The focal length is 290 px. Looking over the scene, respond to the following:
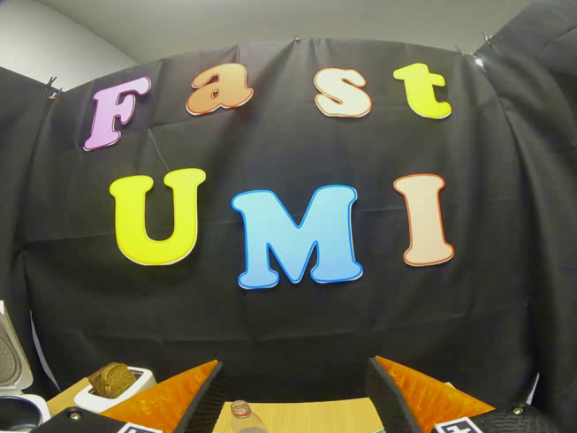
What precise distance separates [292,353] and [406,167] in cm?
73.0

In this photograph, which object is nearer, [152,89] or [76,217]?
[76,217]

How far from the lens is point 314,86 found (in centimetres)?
91.9

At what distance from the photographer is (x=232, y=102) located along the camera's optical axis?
35.26 inches

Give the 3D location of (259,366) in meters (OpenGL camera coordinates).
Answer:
(-0.089, -0.501, -0.739)

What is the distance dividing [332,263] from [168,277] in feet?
1.611

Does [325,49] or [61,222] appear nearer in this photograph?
[61,222]

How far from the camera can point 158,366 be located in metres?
0.734

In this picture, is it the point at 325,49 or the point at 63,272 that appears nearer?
the point at 63,272

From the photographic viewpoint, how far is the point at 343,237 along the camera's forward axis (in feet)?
2.621

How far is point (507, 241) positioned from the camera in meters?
0.734

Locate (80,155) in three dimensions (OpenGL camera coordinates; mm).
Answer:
(-713, 261, -775)

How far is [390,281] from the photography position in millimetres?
762

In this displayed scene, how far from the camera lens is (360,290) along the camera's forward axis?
0.767 m

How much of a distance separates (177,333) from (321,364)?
0.451 m

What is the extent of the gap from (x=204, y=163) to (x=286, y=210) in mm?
306

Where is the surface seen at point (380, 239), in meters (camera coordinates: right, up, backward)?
(0.265, -0.070, -0.792)

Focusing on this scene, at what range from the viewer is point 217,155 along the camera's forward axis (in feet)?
2.804

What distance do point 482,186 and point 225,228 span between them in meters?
0.842

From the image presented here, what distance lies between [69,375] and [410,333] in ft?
3.907

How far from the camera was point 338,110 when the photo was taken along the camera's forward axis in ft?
2.937
